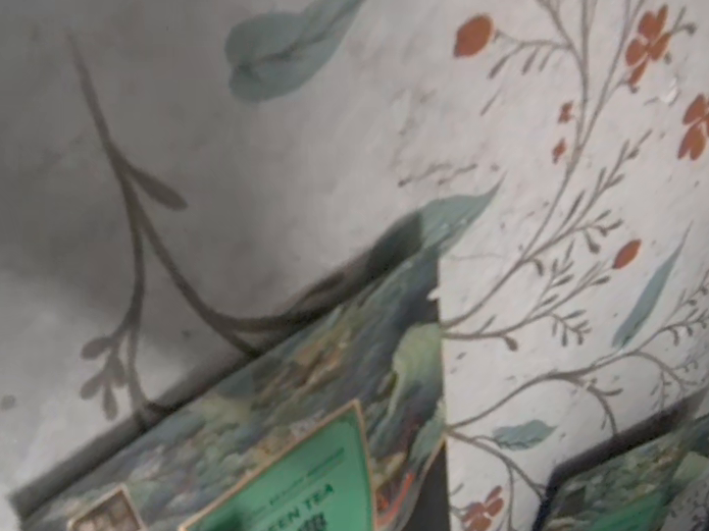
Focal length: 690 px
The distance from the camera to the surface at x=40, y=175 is 2.9 inches.
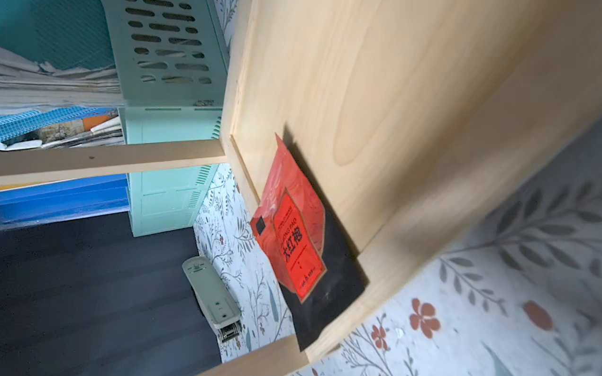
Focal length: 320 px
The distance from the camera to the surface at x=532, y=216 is 3.6 inches.
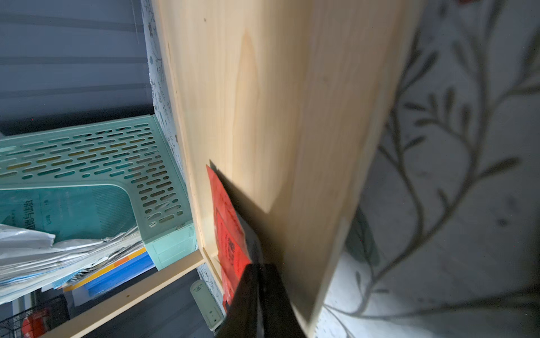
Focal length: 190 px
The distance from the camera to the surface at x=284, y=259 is 3.4 inches.
